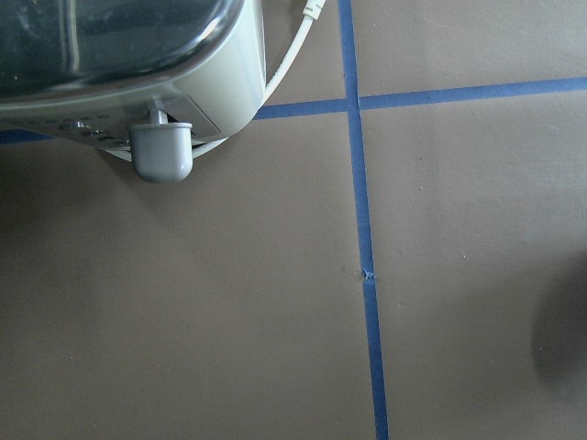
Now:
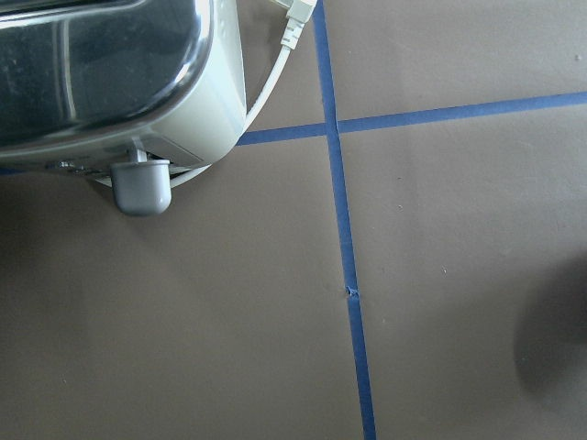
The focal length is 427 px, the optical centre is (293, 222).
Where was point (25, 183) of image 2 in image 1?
[32, 153]
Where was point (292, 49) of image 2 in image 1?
[314, 20]
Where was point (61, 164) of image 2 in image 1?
[77, 124]
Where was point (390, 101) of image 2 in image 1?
[414, 78]
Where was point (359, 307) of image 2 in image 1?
[375, 291]
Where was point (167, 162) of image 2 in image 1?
[189, 126]
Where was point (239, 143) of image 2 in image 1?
[257, 117]
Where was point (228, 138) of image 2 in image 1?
[247, 110]
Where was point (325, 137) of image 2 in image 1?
[345, 114]
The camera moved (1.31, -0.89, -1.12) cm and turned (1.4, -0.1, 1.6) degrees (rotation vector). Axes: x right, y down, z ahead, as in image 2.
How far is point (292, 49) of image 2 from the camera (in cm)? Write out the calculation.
Same point in image 1: (314, 20)
Lens distortion: small
Without the rotation = (314, 20) rotated by (-1.4, 0.1, -1.6) degrees = (309, 32)
Shift in x = 309 - 292 = 17 px
Pixels from centre = 309 - 293 = 16 px
Depth = (focal length * move right - pixels from centre * move ahead) / shift = (427 * 1.31 - 16 * (-1.12)) / 17 = (559.37 - (-17.92)) / 17 = 577.29 / 17 = 34.0 cm
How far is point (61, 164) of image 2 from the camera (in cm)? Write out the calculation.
Same point in image 1: (77, 124)
Lens distortion: small
Without the rotation = (77, 124) rotated by (-1.4, 0.1, -1.6) degrees = (77, 141)
Shift in y = 141 - 164 = -23 px
Pixels from centre = 141 - 222 = -81 px
Depth = (focal length * move down - pixels from centre * move ahead) / shift = (427 * (-0.89) - (-81) * (-1.12)) / (-23) = (-380.03 - 90.72) / (-23) = -470.75 / (-23) = 20.5 cm
